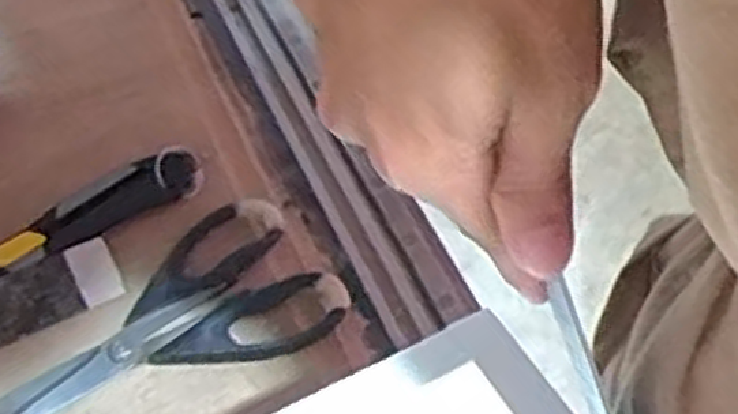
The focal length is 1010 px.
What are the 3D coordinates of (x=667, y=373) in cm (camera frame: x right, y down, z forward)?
(9.6, 5.4, 32.8)

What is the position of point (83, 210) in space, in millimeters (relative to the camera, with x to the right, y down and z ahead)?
(-174, 2, 615)

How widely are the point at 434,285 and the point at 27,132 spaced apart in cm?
29.8

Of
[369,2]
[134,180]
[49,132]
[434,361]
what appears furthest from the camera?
[49,132]

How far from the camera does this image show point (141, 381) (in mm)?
551

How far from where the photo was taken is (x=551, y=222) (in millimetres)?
301

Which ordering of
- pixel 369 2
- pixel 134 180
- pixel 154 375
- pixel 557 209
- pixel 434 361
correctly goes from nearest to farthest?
pixel 369 2, pixel 557 209, pixel 434 361, pixel 154 375, pixel 134 180

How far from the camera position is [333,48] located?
0.939ft

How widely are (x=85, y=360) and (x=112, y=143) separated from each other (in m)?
0.178

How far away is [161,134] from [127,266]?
0.123m

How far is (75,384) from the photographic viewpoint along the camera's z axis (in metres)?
0.549

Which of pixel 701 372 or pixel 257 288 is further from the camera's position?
pixel 257 288

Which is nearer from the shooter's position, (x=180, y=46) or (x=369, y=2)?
(x=369, y=2)

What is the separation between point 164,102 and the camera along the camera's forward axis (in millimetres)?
710

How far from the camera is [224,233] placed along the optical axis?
0.612 metres

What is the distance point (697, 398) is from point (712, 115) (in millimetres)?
129

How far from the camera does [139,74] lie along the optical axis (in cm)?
72.7

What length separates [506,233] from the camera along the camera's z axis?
0.304 metres

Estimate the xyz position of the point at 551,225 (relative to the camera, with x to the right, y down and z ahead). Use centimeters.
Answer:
(5.4, 0.5, 30.2)

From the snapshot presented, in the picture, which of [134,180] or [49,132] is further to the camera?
[49,132]

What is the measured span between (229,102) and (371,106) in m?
0.445

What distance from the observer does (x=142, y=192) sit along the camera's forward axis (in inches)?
24.56

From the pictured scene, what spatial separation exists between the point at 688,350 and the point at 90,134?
47.7cm
